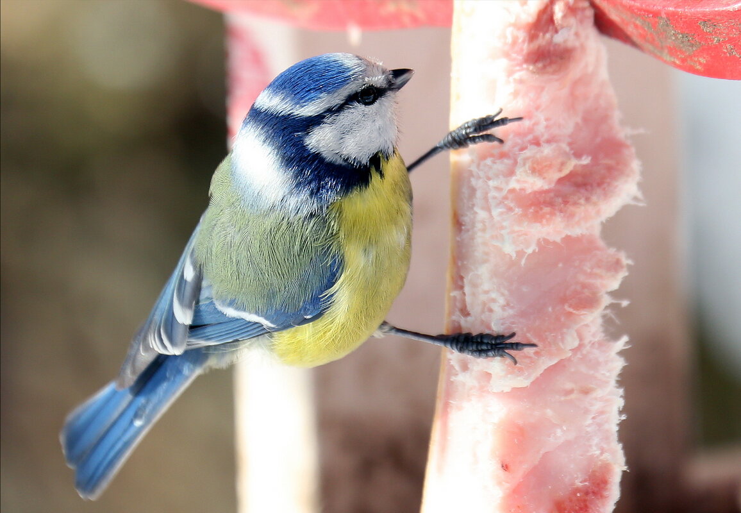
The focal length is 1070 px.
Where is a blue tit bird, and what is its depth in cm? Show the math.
Position in the image: (279, 253)
Edges: (79, 490), (409, 72)
Size in the image = √((409 − 79)² + (490 − 72)²) = 533 px
Actual size ≈ 11.4 cm
Depth = focal length × actual size ÷ size in the image = 1070 × 11.4 ÷ 533 = 22.9 cm
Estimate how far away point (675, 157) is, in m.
0.298
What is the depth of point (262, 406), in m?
0.298
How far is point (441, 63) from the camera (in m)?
0.281
